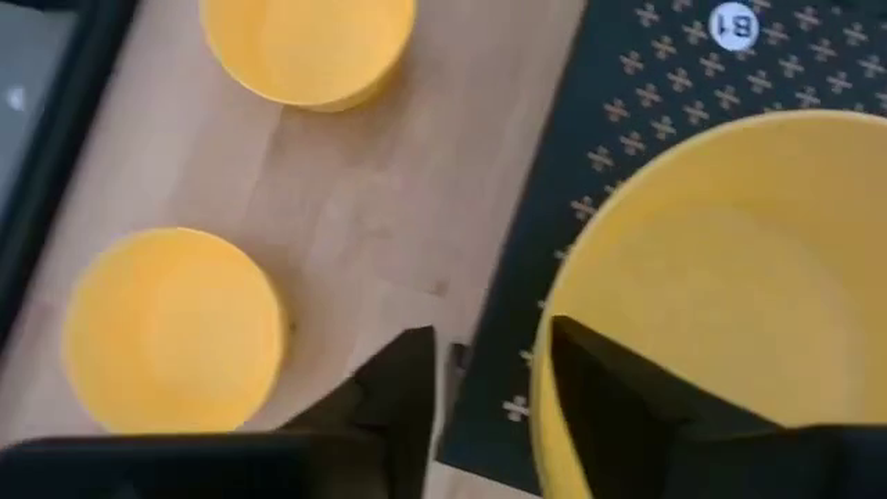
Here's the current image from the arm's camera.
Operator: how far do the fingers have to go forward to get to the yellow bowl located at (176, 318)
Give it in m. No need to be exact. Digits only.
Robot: 0.15
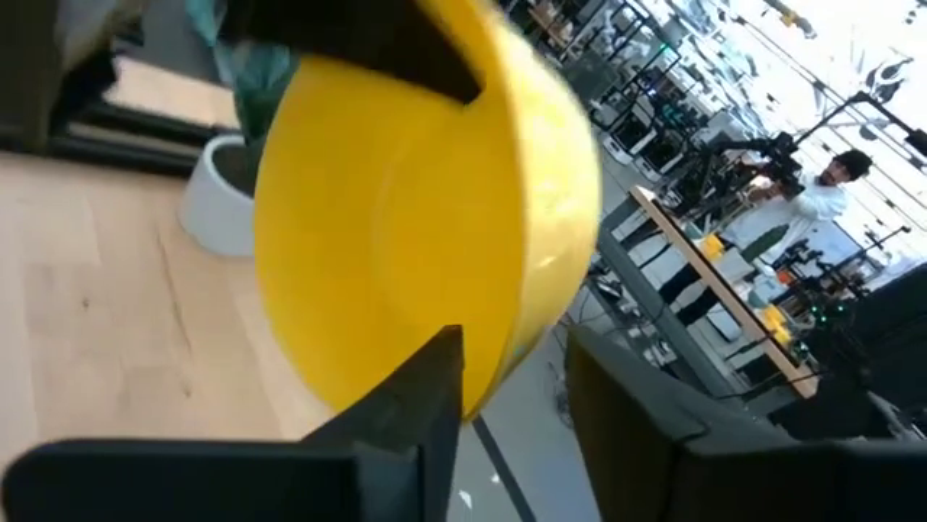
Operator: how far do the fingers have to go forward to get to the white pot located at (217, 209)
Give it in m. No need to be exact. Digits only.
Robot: 0.28
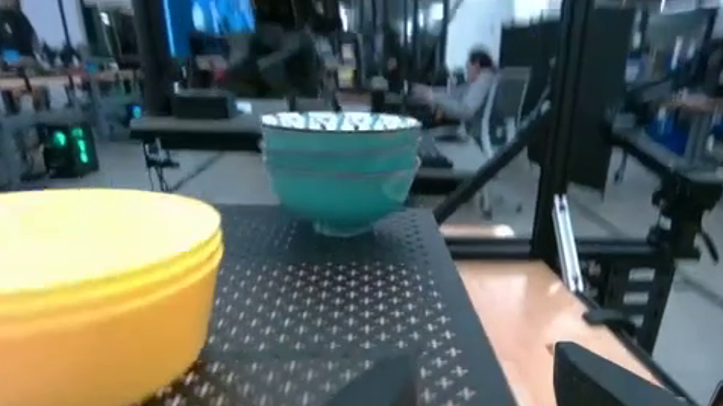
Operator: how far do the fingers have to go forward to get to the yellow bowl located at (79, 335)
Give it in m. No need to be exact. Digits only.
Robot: 0.04
